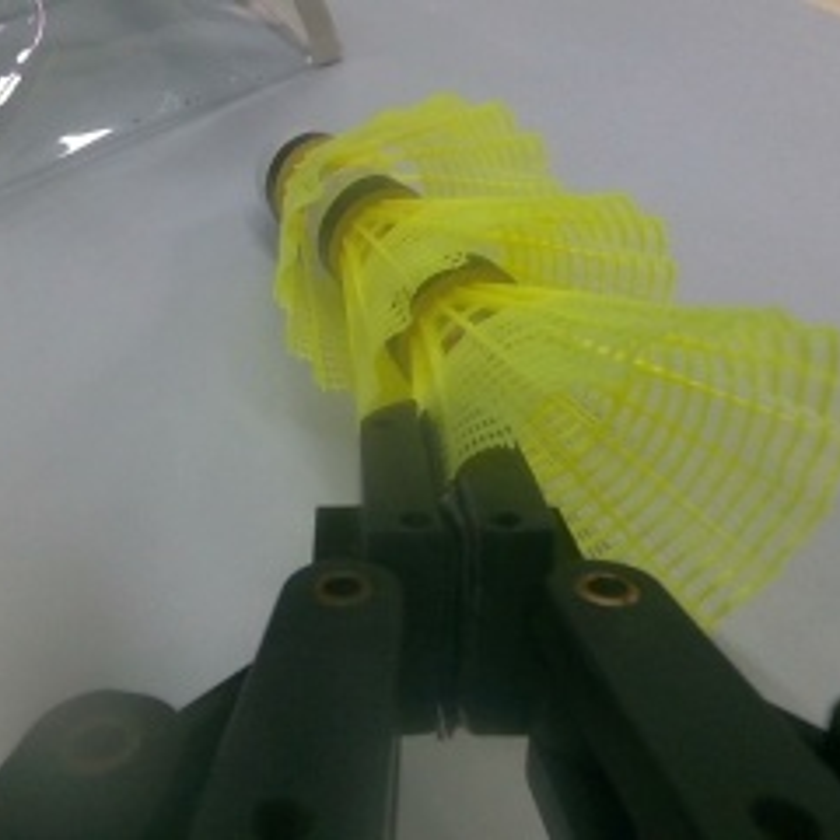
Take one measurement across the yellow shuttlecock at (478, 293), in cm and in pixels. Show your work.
Physical size ≈ 14.0 cm
Edges: (277, 161), (818, 518)
Size in pixels = √((818 - 277)² + (518 - 161)²) = 648 px
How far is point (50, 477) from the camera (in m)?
0.164
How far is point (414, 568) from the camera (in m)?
0.079
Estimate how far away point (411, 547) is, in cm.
7.9
